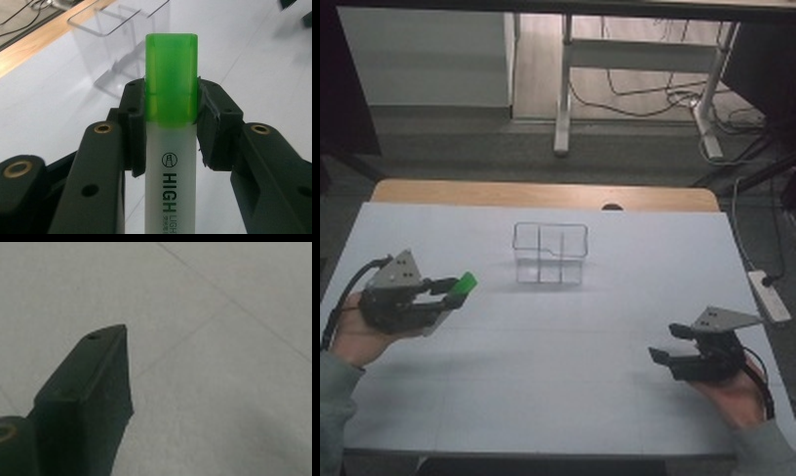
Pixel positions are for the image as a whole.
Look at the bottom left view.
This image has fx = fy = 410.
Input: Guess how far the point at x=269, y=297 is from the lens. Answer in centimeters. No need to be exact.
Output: 17 centimeters
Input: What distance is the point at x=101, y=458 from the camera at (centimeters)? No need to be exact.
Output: 8 centimeters
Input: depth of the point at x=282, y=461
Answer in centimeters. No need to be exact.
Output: 14 centimeters
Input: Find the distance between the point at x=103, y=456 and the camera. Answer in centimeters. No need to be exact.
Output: 8 centimeters
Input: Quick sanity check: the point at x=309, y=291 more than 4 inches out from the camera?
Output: yes
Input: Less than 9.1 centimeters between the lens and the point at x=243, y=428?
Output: no
